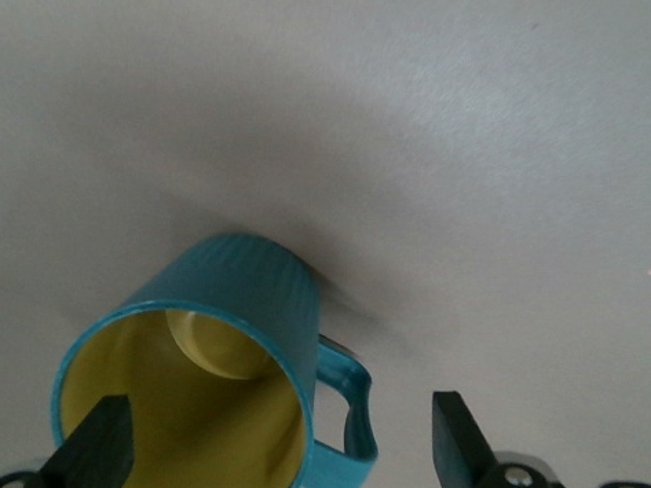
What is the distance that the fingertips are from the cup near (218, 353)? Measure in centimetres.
That's about 9.9 cm.
